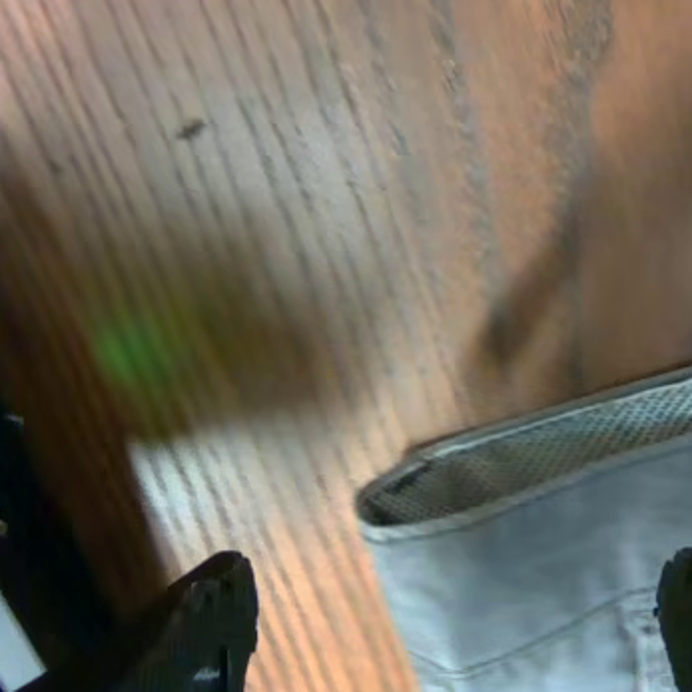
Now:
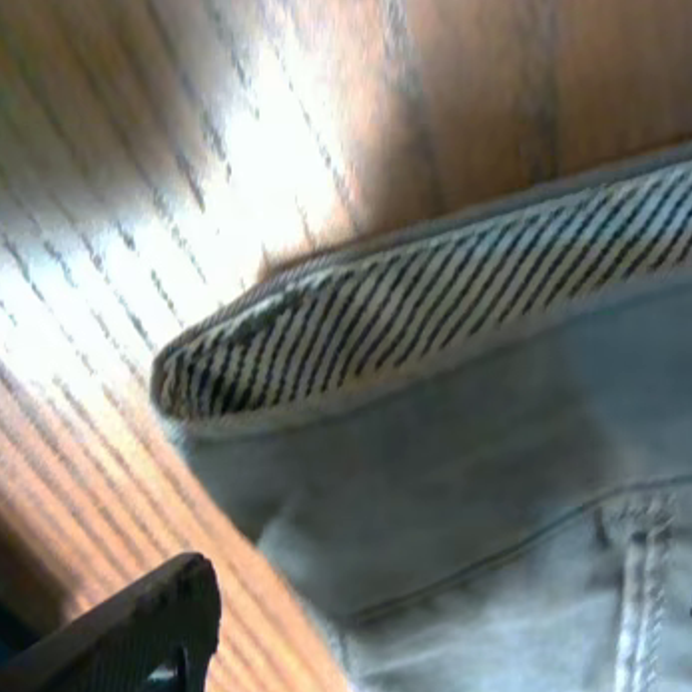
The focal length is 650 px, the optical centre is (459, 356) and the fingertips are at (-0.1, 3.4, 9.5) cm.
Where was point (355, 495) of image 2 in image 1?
[465, 586]
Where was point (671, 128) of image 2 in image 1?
[645, 369]
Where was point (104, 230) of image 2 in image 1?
[313, 422]
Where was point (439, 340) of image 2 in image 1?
[516, 489]
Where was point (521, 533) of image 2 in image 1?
[568, 618]
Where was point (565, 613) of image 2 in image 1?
[598, 689]
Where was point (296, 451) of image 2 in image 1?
[431, 555]
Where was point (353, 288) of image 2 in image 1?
[464, 459]
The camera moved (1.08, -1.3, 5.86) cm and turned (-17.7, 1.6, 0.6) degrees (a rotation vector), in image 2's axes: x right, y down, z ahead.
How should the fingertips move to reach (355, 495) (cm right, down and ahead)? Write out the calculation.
Match in image 1: (465, 586)
Lens distortion: small
Without the rotation = (465, 586) rotated by (17.7, -1.6, -0.6) degrees = (448, 376)
Shift in y = 376 - 495 = -119 px
Pixels from centre = 376 - 356 = 20 px
Depth = (focal length * move down - pixels from centre * move ahead) / shift = (650 * (-1.3) - 20 * 5.86) / (-119) = (-845 - 117.2) / (-119) = -962.2 / (-119) = 8.1 cm
Right of the camera = (x - centre x) * depth / focal length = (355 - 459) * 8.1 / 650 = -1.3 cm
Down from the camera = (y - centre y) * depth / focal length = (495 - 356) * 8.1 / 650 = 1.7 cm
From the fingertips = (right, down, depth) - fingertips = (-1.3, 1.7, 8.1) - (-0.1, 3.4, 9.5) = (-1.2, -1.7, -1.4) cm
Would closing now pinch that exact spot? no
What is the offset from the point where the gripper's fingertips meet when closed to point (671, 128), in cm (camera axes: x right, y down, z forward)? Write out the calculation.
Match in image 1: (645, 369)
Lens distortion: small
Without the rotation = (645, 369) rotated by (17.7, -1.6, -0.6) degrees = (632, 162)
Shift in x = 632 - 671 = -39 px
Pixels from centre = 632 - 459 = 173 px
Depth = (focal length * move right - pixels from centre * move ahead) / shift = (650 * 1.08 - 173 * 5.86) / (-39) = (702 - 1013.78) / (-39) = -311.78 / (-39) = 8.0 cm
Right of the camera = (x - centre x) * depth / focal length = (671 - 459) * 8.0 / 650 = 2.6 cm
Down from the camera = (y - centre y) * depth / focal length = (128 - 356) * 8.0 / 650 = -2.8 cm
From the fingertips = (right, down, depth) - fingertips = (2.6, -2.8, 8.0) - (-0.1, 3.4, 9.5) = (2.7, -6.2, -1.5) cm
Would closing now pinch that exact spot? no
